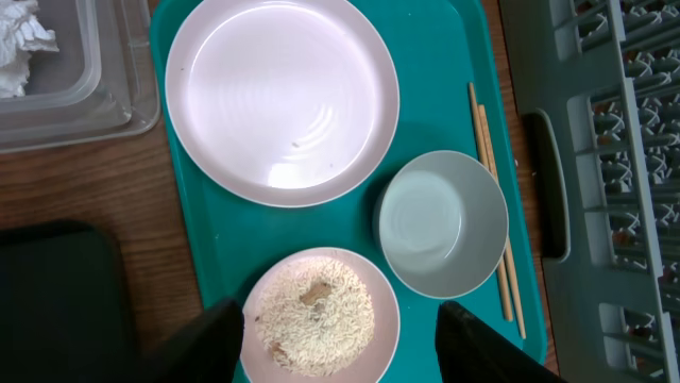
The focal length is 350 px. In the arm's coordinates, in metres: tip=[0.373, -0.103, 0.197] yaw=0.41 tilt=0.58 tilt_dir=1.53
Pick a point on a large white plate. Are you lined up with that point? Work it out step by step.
Large white plate: at (282, 86)
Where the gripper would land: (274, 247)
Error right in the picture ≈ 0.004 m
Error up in the picture ≈ 0.135 m
Picture right, in the arm's axes = (cos(yaw), sin(yaw)) = (cos(0.41), sin(0.41)) = (0.917, 0.399)
Picture up, in the arm's axes = (-sin(yaw), cos(yaw)) = (-0.399, 0.917)
Move = error right × picture right + error up × picture up = 0.004 × (0.917, 0.399) + 0.135 × (-0.399, 0.917) = (-0.050, 0.125) m
New position = tip + move = (0.373, -0.103) + (-0.050, 0.125) = (0.323, 0.022) m
Length of the move = √((-0.050)² + 0.125²) = 0.135 m
Lined up (within 0.02 m)? 0.135 ≥ 0.02, so no
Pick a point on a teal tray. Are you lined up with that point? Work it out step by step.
Teal tray: at (244, 233)
Where the gripper would land: (274, 247)
Error right in the picture ≈ -0.023 m
Error up in the picture ≈ 0.011 m
Picture right, in the arm's axes = (cos(yaw), sin(yaw)) = (cos(0.41), sin(0.41)) = (0.917, 0.399)
Picture up, in the arm's axes = (-sin(yaw), cos(yaw)) = (-0.399, 0.917)
Move = error right × picture right + error up × picture up = -0.023 × (0.917, 0.399) + 0.011 × (-0.399, 0.917) = (-0.025, 0.001) m
New position = tip + move = (0.373, -0.103) + (-0.025, 0.001) = (0.348, -0.102) m
Length of the move = √((-0.025)² + 0.001²) = 0.025 m
Lined up (within 0.02 m)? 0.025 ≥ 0.02, so no
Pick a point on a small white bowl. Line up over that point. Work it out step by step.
Small white bowl: at (440, 222)
Where the gripper would land: (274, 247)
Error right in the picture ≈ 0.154 m
Error up in the picture ≈ 0.020 m
Picture right, in the arm's axes = (cos(yaw), sin(yaw)) = (cos(0.41), sin(0.41)) = (0.917, 0.399)
Picture up, in the arm's axes = (-sin(yaw), cos(yaw)) = (-0.399, 0.917)
Move = error right × picture right + error up × picture up = 0.154 × (0.917, 0.399) + 0.020 × (-0.399, 0.917) = (0.133, 0.080) m
New position = tip + move = (0.373, -0.103) + (0.133, 0.080) = (0.506, -0.023) m
Length of the move = √(0.133² + 0.080²) = 0.155 m
Lined up already (within 0.02 m)? 0.155 ≥ 0.02, so no
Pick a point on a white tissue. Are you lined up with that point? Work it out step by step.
White tissue: at (24, 36)
Where the gripper would land: (274, 247)
Error right in the picture ≈ -0.162 m
Error up in the picture ≈ 0.139 m
Picture right, in the arm's axes = (cos(yaw), sin(yaw)) = (cos(0.41), sin(0.41)) = (0.917, 0.399)
Picture up, in the arm's axes = (-sin(yaw), cos(yaw)) = (-0.399, 0.917)
Move = error right × picture right + error up × picture up = -0.162 × (0.917, 0.399) + 0.139 × (-0.399, 0.917) = (-0.204, 0.063) m
New position = tip + move = (0.373, -0.103) + (-0.204, 0.063) = (0.169, -0.040) m
Length of the move = √((-0.204)² + 0.063²) = 0.214 m
Lined up (within 0.02 m)? 0.214 ≥ 0.02, so no
